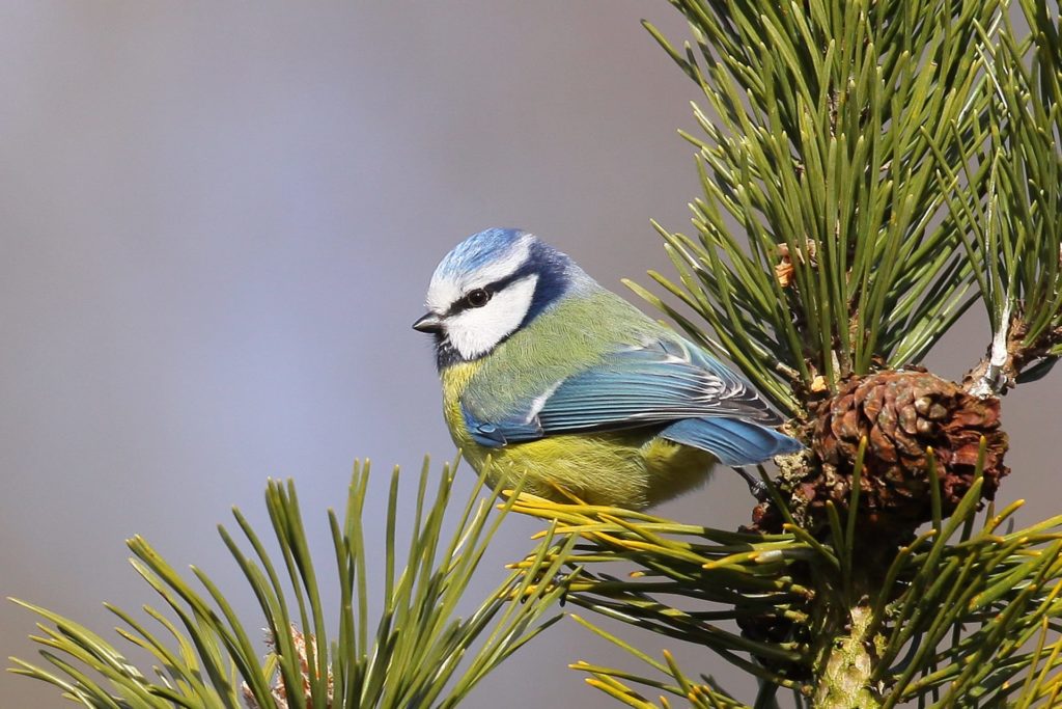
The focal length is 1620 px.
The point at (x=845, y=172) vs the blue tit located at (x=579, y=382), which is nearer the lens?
point at (x=845, y=172)
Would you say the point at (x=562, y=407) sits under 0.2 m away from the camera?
No.
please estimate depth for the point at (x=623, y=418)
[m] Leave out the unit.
0.376
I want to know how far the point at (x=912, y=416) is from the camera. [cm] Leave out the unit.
26.2
